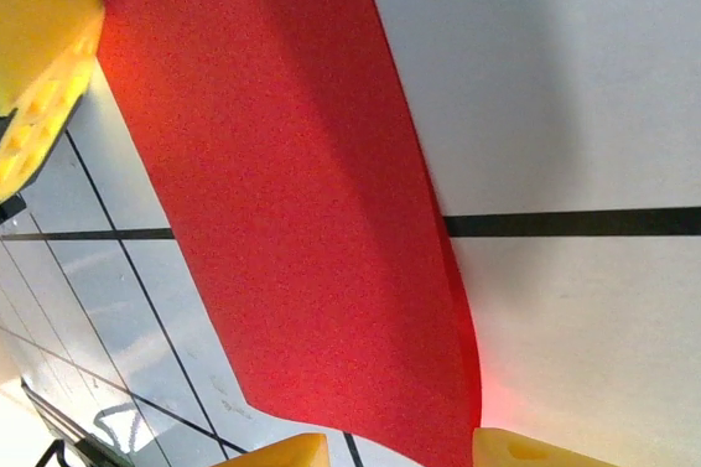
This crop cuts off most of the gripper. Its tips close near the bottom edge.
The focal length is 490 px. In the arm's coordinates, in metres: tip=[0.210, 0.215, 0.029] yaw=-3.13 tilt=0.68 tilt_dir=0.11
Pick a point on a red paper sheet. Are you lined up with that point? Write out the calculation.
Red paper sheet: pixel (254, 81)
Where the gripper would land if it went straight down: (450, 400)
Error right in the image ≈ -0.049 m
Error up in the image ≈ 0.062 m
Image right, in the arm's axes = (cos(yaw), sin(yaw)) = (cos(-3.13), sin(-3.13)) = (-1.000, -0.012)
Image up, in the arm's axes = (-sin(yaw), cos(yaw)) = (0.012, -1.000)
Move = error right × image right + error up × image up = -0.049 × (-1.000, -0.012) + 0.062 × (0.012, -1.000) = (0.050, -0.061) m
New position = tip + move = (0.210, 0.215) + (0.050, -0.061) = (0.260, 0.154) m
Distance to move = √(0.050² + (-0.061)²) = 0.079 m
Lined up (within 0.02 m)? 0.079 ≥ 0.02, so no
